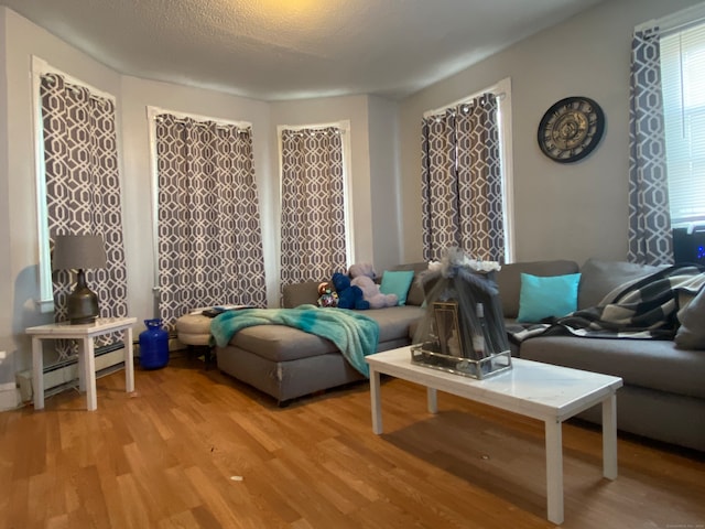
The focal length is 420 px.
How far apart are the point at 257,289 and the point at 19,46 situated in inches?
108

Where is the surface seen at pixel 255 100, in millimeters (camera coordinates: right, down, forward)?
(-1082, -1815, 4652)

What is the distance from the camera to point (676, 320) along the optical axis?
217cm

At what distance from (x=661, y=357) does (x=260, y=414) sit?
2133 mm

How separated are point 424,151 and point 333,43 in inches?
58.4

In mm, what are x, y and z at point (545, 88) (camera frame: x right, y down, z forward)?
(1566, -1423, 3396)

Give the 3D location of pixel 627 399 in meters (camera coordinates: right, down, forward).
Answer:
(1.31, 0.64, 2.00)

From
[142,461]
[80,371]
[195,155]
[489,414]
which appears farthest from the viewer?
[195,155]

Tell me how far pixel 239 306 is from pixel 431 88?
3018 mm

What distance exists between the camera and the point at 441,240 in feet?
14.1

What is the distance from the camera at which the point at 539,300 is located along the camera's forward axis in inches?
114

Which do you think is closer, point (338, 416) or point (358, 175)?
point (338, 416)

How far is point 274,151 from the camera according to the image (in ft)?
15.6

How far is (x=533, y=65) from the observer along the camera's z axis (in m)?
3.47

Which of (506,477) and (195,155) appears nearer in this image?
(506,477)

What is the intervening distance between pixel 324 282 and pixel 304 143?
1.68 metres

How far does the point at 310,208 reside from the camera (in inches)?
186

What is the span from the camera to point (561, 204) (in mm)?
3346

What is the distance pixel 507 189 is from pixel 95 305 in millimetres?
3472

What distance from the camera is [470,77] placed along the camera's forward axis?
13.1 feet

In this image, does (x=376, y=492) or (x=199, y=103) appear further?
(x=199, y=103)

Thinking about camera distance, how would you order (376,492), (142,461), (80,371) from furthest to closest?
(80,371) → (142,461) → (376,492)

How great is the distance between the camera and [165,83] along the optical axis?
415cm
